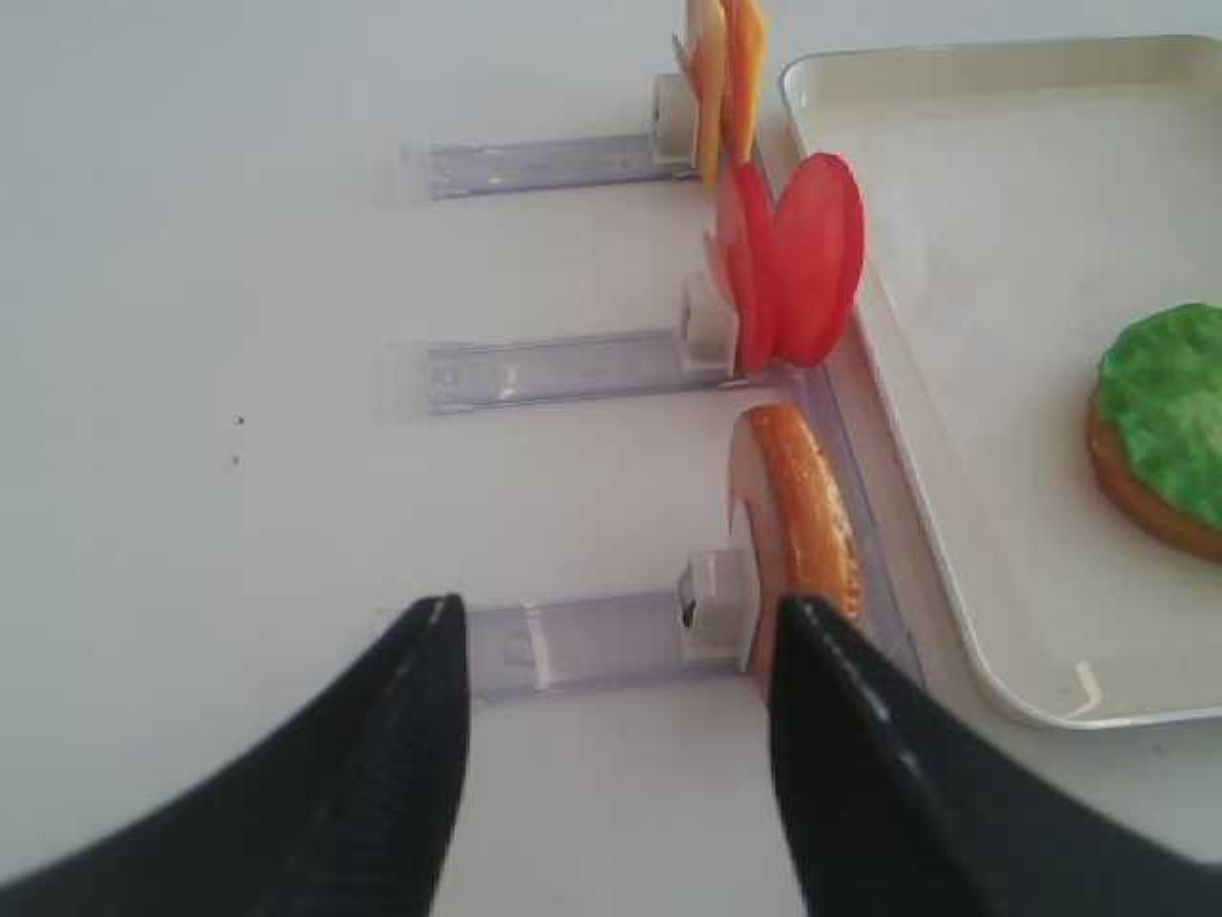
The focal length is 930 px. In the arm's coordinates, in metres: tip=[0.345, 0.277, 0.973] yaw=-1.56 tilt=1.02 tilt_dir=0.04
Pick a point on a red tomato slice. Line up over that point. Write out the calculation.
Red tomato slice: at (821, 218)
Spot straight below the gripper: (648, 910)
Error right in the picture: about 0.073 m
Error up in the picture: about 0.220 m
Picture right, in the arm's axes = (cos(yaw), sin(yaw)) = (cos(-1.56), sin(-1.56)) = (0.011, -1.000)
Picture up, in the arm's axes = (-sin(yaw), cos(yaw)) = (1.000, 0.011)
Move = error right * picture right + error up * picture up = 0.073 * (0.011, -1.000) + 0.220 * (1.000, 0.011) = (0.221, -0.071) m
New position = tip + move = (0.345, 0.277) + (0.221, -0.071) = (0.566, 0.206) m
Length of the move = sqrt(0.221^2 + (-0.071)^2) = 0.232 m
Lined up before the move (within 0.02 m)? 0.232 >= 0.02, so no
